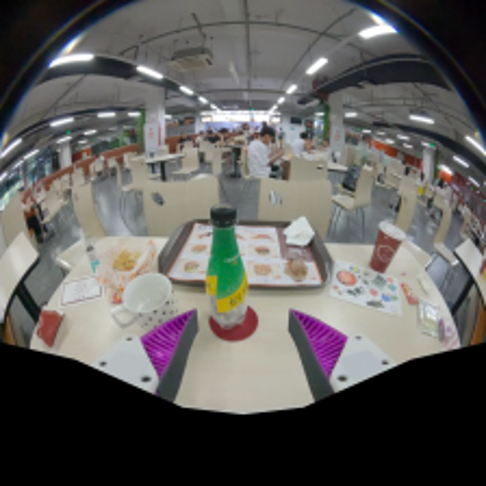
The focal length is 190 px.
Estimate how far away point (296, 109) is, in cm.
566.1
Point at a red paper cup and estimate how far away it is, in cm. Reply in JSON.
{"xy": [387, 246], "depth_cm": 38.7}
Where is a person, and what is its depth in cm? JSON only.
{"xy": [259, 157], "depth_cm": 216.2}
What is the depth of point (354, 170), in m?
2.09
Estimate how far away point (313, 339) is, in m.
0.10
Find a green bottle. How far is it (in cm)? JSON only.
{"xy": [228, 278], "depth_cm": 23.1}
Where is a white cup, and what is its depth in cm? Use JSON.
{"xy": [152, 293], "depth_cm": 31.6}
